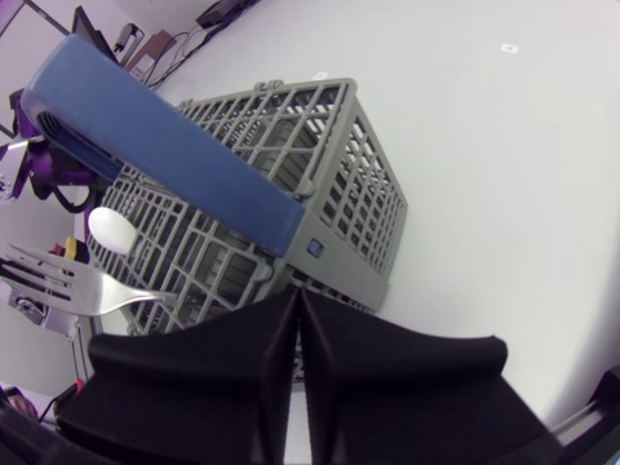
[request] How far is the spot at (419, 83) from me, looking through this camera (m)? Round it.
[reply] About 0.25 m.
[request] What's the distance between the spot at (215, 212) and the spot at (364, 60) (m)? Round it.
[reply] About 0.32 m.
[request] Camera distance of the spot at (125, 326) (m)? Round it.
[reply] About 0.34 m.
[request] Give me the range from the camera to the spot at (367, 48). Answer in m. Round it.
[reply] About 0.31 m.
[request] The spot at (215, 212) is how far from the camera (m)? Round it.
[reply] About 0.08 m.
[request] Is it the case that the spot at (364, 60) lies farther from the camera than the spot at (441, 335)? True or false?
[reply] True.
